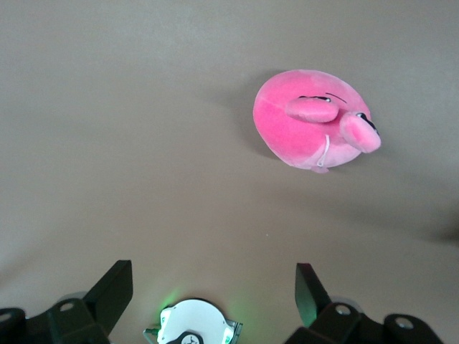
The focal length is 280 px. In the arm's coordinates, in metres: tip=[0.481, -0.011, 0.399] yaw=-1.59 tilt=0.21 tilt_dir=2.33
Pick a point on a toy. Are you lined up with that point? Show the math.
Toy: pixel (311, 118)
Where the gripper would land: (257, 160)
Offset right in the image ≈ 0.076 m
Offset up in the image ≈ 0.085 m
Image right, in the arm's axes = (cos(yaw), sin(yaw)) = (cos(-1.59), sin(-1.59)) = (-0.019, -1.000)
Image up, in the arm's axes = (-sin(yaw), cos(yaw)) = (1.000, -0.019)
Move = offset right × image right + offset up × image up = 0.076 × (-0.019, -1.000) + 0.085 × (1.000, -0.019) = (0.084, -0.078) m
New position = tip + move = (0.481, -0.011) + (0.084, -0.078) = (0.565, -0.089) m
Distance to move = √(0.084² + (-0.078)²) = 0.115 m
Lined up (within 0.02 m)? 0.115 ≥ 0.02, so no
